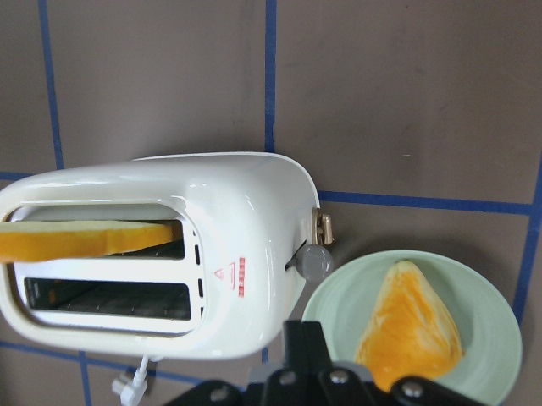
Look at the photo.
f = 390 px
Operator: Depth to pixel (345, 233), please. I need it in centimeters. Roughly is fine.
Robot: 38 cm
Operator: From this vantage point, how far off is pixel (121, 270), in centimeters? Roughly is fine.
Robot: 26 cm
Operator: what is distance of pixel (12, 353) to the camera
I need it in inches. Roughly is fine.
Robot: 22 in
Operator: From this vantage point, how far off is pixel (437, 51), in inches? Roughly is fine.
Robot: 13 in
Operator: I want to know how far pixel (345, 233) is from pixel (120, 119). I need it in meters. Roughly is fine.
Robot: 0.26 m
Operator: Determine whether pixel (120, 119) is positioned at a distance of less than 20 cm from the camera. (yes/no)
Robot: No
